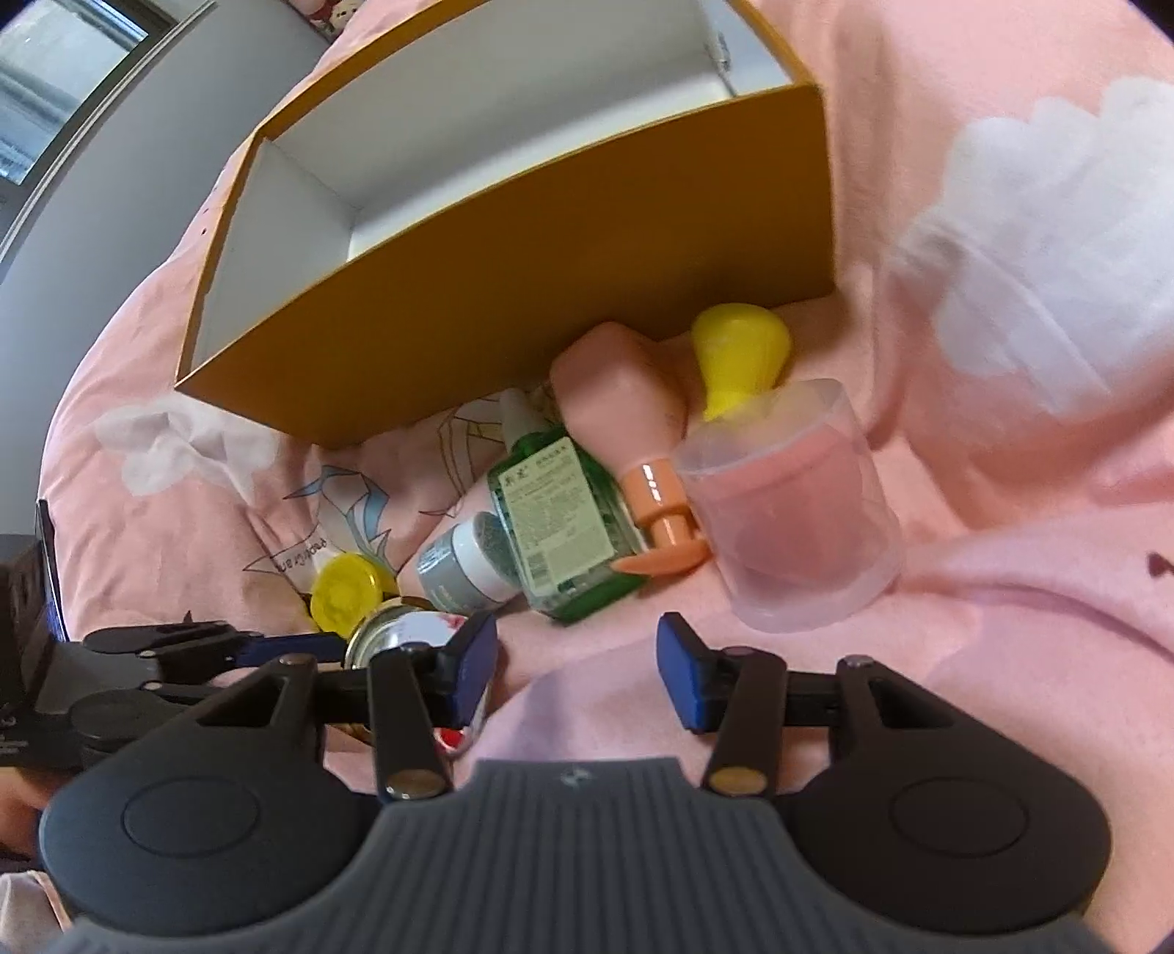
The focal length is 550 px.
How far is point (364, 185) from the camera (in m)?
0.344
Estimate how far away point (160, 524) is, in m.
0.255
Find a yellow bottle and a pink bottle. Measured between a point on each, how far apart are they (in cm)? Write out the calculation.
Yellow bottle: at (739, 343), depth ~ 18.9 cm
Pink bottle: at (621, 409), depth ~ 20.8 cm
Difference in the image plane ~ 4.8 cm
Depth difference = 20.8 - 18.9 = 1.9 cm
Distance = sqrt(difference in the image plane**2 + depth difference**2) = sqrt(4.8**2 + 1.9**2) = 5.2 cm
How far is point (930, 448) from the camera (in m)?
0.165
